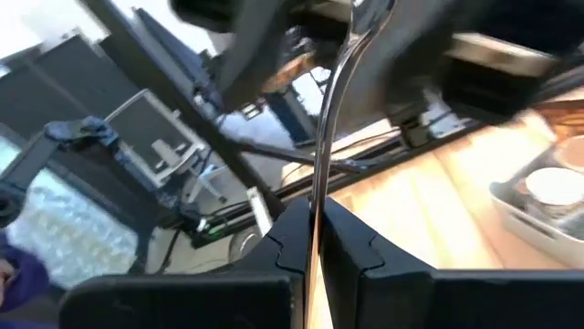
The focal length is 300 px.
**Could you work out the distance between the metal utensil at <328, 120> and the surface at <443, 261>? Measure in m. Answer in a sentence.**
Taking depth into account, the metal utensil at <328, 120> and the surface at <443, 261> are 0.446 m apart.

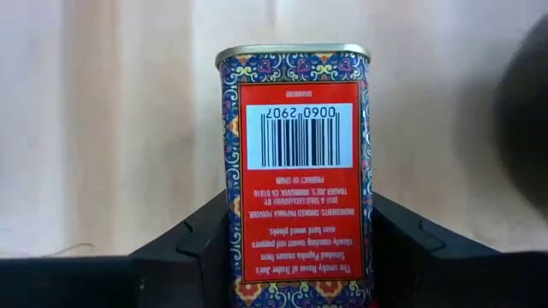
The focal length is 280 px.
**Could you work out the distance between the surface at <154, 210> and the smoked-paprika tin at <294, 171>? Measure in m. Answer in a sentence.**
Taking depth into account, the surface at <154, 210> and the smoked-paprika tin at <294, 171> are 0.103 m apart.

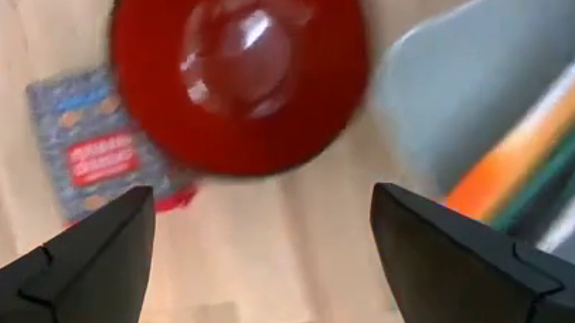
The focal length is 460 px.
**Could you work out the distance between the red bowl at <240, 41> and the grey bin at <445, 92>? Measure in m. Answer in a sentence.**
Taking depth into account, the red bowl at <240, 41> and the grey bin at <445, 92> are 0.109 m apart.

